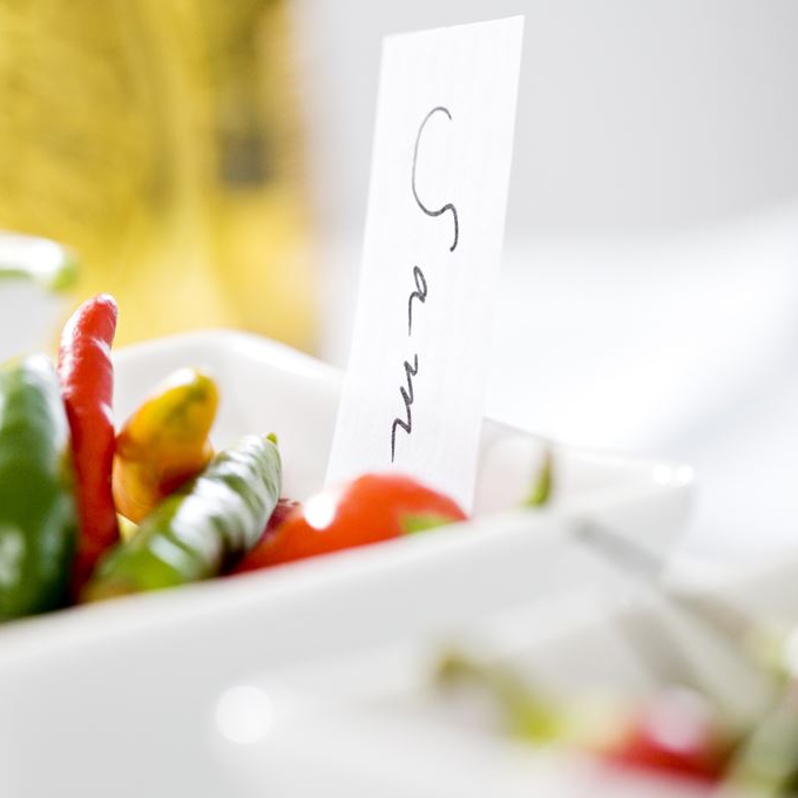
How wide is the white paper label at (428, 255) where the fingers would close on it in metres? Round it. Approx. 0.02m
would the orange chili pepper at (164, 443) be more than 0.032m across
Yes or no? No
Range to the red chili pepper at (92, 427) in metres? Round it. Approx. 0.39m
